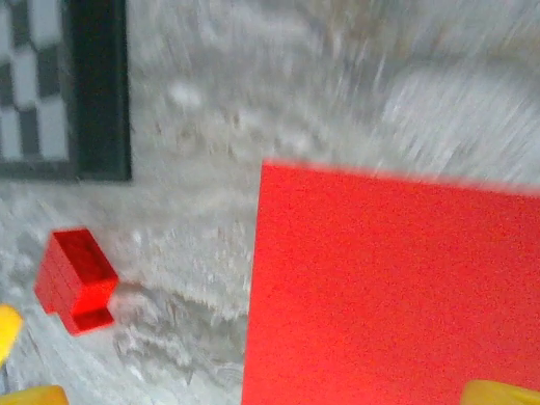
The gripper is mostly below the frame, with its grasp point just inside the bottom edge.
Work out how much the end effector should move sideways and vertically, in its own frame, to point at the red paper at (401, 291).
Right by 6.4 cm, down by 2.5 cm.
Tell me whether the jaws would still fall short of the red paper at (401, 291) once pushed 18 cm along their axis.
No.
